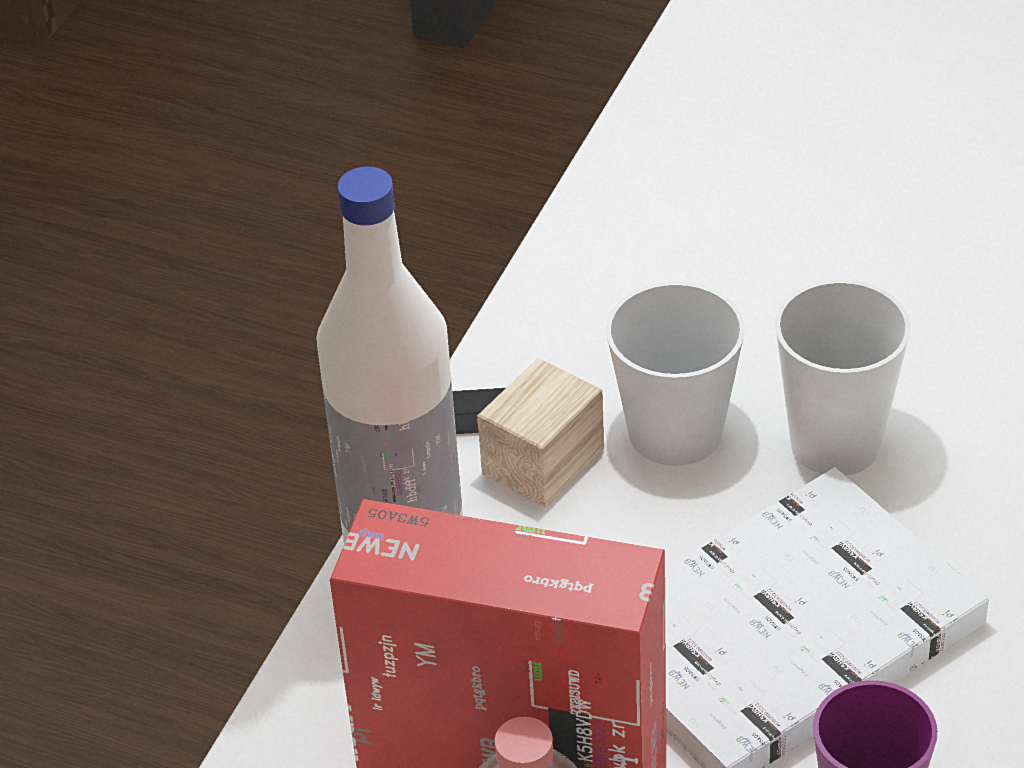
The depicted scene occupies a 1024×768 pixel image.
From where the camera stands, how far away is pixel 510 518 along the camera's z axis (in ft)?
5.538

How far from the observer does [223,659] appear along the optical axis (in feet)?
8.796

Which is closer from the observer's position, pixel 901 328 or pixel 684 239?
pixel 901 328

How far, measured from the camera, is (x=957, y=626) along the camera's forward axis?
1589mm

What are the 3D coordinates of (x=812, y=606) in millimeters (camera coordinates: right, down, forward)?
(180, 134, 1596)

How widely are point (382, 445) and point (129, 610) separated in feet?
4.058

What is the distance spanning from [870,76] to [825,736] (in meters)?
0.673

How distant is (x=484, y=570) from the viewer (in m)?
1.395

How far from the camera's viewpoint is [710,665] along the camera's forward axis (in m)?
1.567

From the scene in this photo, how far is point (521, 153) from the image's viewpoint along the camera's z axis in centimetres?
322.2

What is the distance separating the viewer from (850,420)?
1656 millimetres

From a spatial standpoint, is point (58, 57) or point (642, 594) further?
point (58, 57)

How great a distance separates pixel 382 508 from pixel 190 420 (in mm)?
1521

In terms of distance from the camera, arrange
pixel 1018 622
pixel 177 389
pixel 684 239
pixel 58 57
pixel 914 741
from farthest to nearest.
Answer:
pixel 58 57 → pixel 177 389 → pixel 684 239 → pixel 1018 622 → pixel 914 741

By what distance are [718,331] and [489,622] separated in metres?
0.382

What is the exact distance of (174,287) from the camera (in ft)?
10.102

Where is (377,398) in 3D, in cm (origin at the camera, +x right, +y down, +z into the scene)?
(-7.7, 0.8, 152.6)
